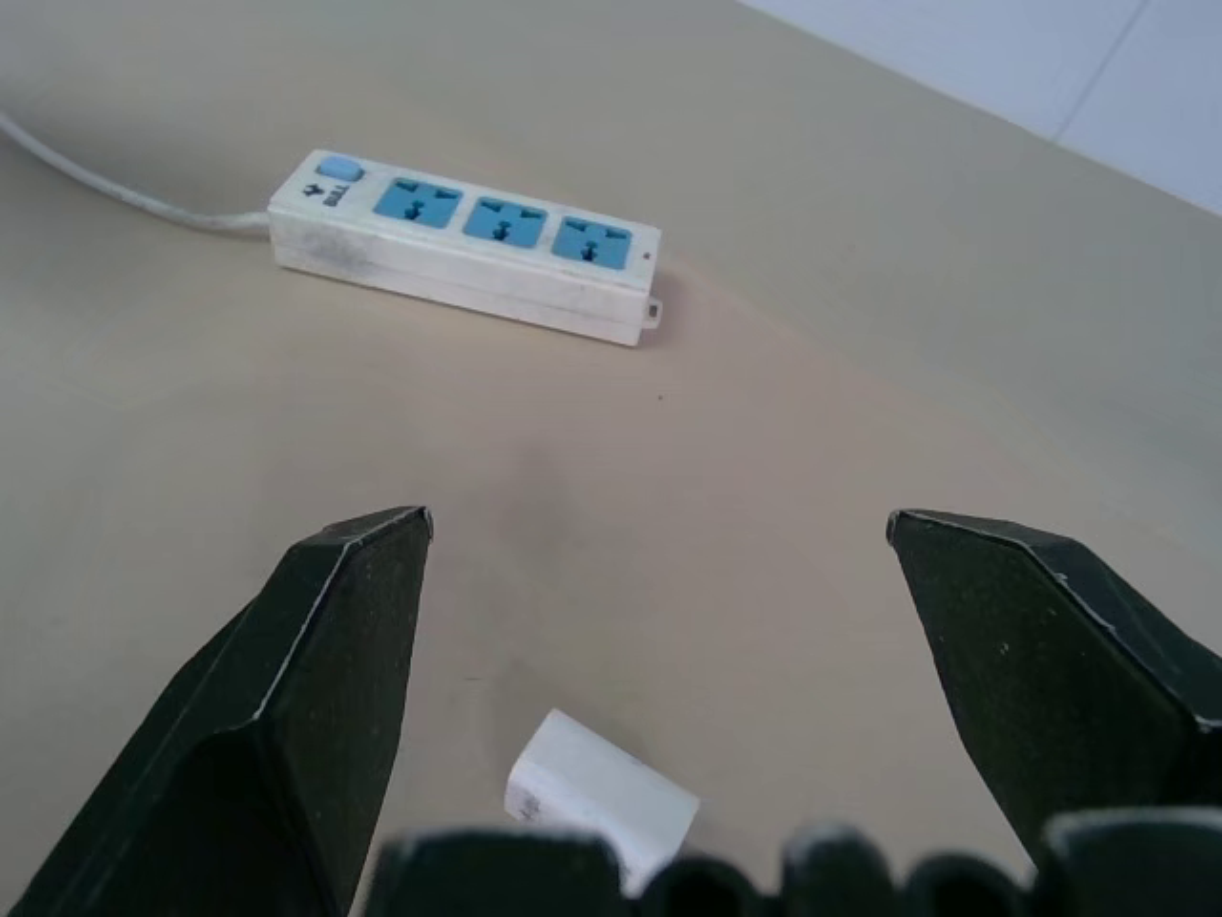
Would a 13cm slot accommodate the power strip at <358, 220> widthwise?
yes
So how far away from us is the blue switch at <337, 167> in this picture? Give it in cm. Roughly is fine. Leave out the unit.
33
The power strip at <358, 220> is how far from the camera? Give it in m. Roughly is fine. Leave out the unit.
0.31
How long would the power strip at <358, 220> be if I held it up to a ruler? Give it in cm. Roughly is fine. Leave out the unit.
16
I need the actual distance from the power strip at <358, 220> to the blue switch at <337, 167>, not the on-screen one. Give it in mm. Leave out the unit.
37
